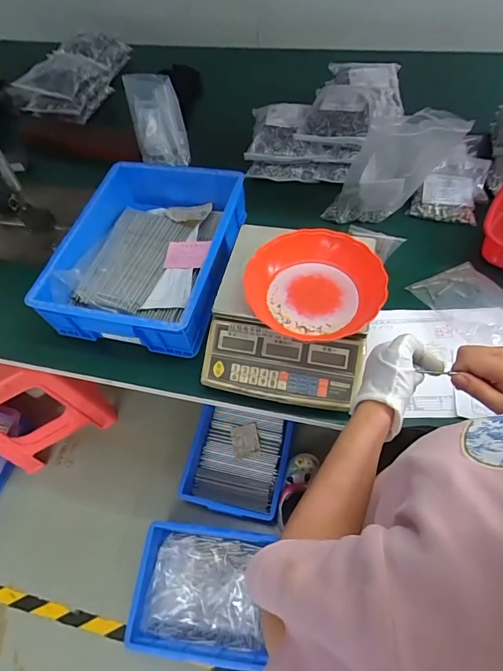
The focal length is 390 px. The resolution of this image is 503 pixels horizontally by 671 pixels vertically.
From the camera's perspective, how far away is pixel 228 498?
3.853 ft

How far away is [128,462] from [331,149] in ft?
3.698

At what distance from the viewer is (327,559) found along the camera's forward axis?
21.4cm

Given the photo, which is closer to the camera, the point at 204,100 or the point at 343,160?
the point at 343,160

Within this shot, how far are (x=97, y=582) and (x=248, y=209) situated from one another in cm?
114.1

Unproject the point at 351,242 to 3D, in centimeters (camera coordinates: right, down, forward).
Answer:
(15.8, -14.7, 61.7)

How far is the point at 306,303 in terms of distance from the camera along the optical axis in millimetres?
615

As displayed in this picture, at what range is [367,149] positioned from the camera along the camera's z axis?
797 mm

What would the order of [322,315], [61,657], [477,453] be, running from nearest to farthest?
[477,453] → [322,315] → [61,657]

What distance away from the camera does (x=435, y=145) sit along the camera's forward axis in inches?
26.85

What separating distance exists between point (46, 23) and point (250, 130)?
68.5 cm

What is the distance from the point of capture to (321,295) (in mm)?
619

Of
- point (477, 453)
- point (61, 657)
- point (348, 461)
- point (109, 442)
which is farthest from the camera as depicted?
point (109, 442)

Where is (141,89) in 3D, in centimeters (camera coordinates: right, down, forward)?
(-24.1, -53.6, 85.4)

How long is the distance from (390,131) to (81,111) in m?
0.859

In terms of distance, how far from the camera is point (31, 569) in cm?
117.4

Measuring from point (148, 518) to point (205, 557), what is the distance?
237 millimetres

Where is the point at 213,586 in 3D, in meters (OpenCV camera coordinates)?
(-0.103, 0.682, 1.064)

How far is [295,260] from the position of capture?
648 millimetres

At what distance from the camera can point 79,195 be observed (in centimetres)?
98.3

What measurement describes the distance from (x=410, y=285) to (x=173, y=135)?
0.631m

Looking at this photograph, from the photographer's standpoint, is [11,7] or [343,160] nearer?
[343,160]
